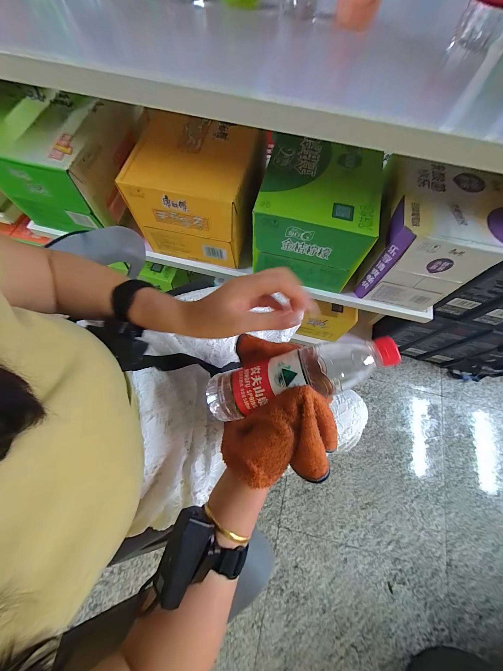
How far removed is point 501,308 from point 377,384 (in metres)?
0.485

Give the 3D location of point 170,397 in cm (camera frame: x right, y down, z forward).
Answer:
(-13.2, 10.0, 37.7)

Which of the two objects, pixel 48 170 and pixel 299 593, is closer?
pixel 48 170

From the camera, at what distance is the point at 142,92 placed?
29.9 cm

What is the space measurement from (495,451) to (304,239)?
116.7 cm

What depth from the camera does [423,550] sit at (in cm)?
79.1

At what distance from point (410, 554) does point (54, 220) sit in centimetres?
150.8

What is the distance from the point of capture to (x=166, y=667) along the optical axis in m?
0.206

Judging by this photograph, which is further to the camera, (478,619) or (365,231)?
(478,619)

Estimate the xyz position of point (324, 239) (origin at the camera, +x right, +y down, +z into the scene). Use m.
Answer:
(0.147, -0.195, 0.465)

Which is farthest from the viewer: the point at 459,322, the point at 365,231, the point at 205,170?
the point at 459,322

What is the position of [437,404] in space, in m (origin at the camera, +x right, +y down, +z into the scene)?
(0.783, 0.290, 0.956)

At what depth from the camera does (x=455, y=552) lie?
792 millimetres

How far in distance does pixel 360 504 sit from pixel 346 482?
0.264 feet

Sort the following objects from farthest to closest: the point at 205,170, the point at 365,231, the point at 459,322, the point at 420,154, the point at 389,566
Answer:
the point at 389,566, the point at 459,322, the point at 205,170, the point at 365,231, the point at 420,154

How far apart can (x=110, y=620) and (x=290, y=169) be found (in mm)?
756

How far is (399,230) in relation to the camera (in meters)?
0.430

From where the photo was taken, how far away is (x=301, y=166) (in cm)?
49.0

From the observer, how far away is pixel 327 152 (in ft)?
1.664

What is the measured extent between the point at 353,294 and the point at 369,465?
2.220 feet

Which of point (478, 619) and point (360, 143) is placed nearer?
point (360, 143)

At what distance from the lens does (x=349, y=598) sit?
2.454 ft

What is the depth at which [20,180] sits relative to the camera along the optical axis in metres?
0.515
